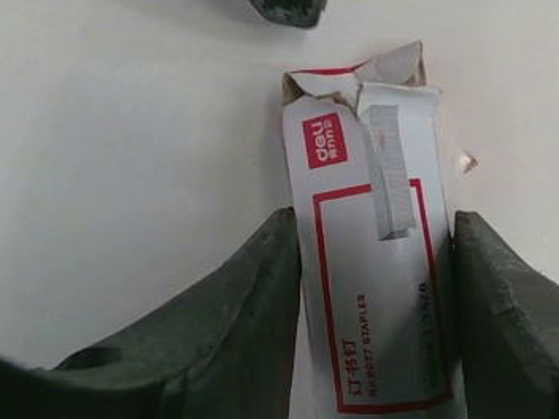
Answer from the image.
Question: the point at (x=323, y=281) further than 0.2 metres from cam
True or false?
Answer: False.

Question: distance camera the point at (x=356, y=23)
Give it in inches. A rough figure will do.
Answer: 6 inches.

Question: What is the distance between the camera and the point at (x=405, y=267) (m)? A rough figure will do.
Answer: 0.13 metres.

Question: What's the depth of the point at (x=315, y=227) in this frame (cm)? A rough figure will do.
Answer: 14 centimetres.

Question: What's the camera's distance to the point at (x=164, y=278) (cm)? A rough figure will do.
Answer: 17 centimetres.

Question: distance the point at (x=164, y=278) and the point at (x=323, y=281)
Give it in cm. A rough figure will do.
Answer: 5 centimetres.

